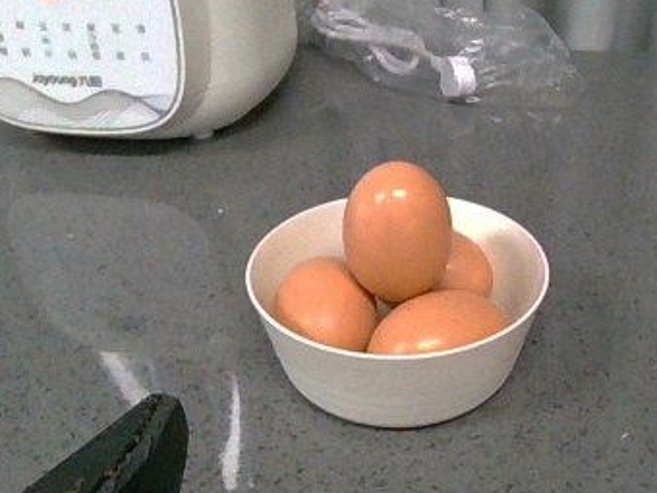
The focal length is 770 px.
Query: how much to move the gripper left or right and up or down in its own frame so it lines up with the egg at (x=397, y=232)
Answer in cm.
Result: 1.7 to the left and 7.1 down
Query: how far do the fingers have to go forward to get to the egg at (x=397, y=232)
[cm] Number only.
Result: 17.5
